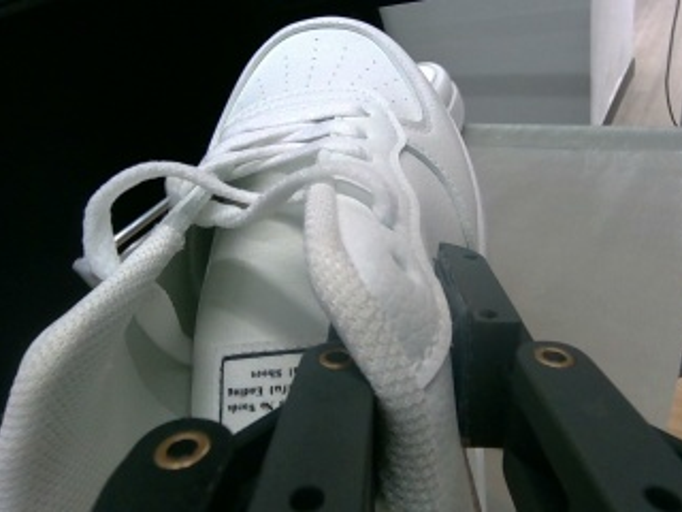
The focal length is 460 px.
> In terms of distance to the camera, which is greater: the spot at pixel 523,306 or the spot at pixel 595,99?
the spot at pixel 595,99
> Please report the distance between the lens and the spot at pixel 482,412. Report lengths in centimeters. A rough figure will do.
8 centimetres
> Out of the spot at pixel 469,148 and the spot at pixel 455,363, which is closer in?
the spot at pixel 455,363
> Need depth of the spot at pixel 305,404 from the camera. Report lengths in centimeters. A rough figure will do.
6 centimetres
> At what distance from the camera does the spot at pixel 395,464 appear in centimeters? A rough figure will do.
7 centimetres
